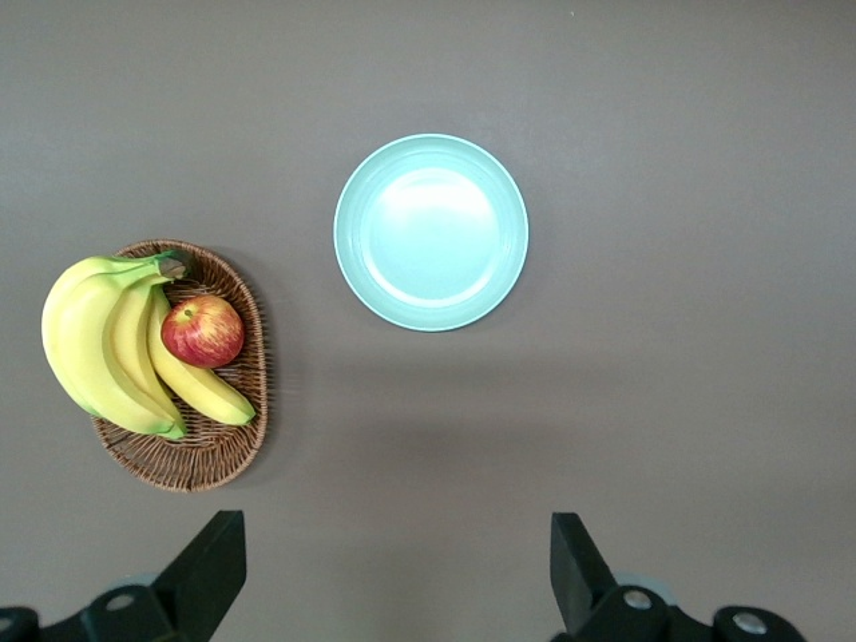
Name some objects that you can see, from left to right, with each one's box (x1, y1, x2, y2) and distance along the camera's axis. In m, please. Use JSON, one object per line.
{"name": "yellow banana bunch", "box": [41, 251, 186, 439], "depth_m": 0.469}
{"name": "brown wicker basket", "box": [92, 239, 269, 492], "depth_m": 0.587}
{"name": "yellow banana bunch", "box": [148, 288, 255, 425], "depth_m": 0.536}
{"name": "red apple", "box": [162, 294, 245, 368], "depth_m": 0.502}
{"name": "light blue plate", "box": [334, 134, 528, 332], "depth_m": 0.541}

